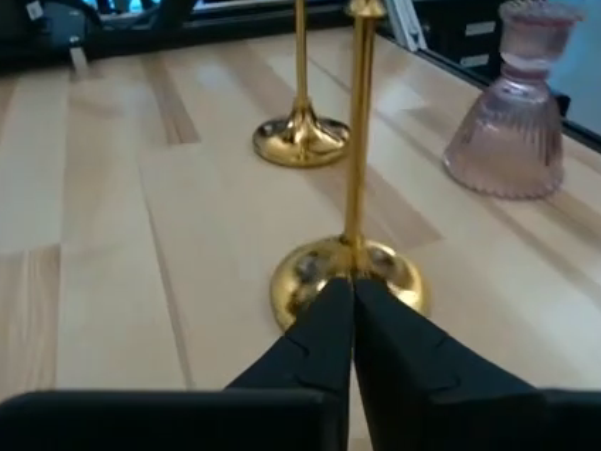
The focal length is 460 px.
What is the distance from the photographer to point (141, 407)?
3.5cm

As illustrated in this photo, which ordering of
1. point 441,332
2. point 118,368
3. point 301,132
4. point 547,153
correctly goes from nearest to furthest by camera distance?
1. point 441,332
2. point 118,368
3. point 547,153
4. point 301,132

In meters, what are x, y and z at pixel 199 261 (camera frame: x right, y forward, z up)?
(-0.049, 0.225, -0.018)

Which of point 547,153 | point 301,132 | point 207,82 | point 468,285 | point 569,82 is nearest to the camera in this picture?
point 468,285

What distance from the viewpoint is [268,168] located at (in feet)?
0.96

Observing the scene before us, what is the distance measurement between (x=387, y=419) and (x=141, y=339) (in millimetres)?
139

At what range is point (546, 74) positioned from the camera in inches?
9.39

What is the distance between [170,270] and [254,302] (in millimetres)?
47

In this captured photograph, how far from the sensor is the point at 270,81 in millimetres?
415

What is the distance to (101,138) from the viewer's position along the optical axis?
0.33 metres

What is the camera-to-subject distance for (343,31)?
0.54 meters

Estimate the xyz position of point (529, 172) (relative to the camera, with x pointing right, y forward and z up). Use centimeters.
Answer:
(12.9, 25.4, 3.0)

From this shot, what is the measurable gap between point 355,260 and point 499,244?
87mm

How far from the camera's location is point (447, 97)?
37.7 cm

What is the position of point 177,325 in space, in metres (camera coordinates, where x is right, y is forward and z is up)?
(-0.051, 0.194, -0.042)

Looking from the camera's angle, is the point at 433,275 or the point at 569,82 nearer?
the point at 433,275

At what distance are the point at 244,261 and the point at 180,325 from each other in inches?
1.79

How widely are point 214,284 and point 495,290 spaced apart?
0.417 ft

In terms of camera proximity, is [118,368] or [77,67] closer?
[118,368]

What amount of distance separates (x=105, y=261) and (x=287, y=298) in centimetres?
9.8

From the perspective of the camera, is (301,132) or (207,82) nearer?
(301,132)

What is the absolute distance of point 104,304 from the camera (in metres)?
0.20

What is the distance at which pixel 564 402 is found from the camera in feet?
0.11
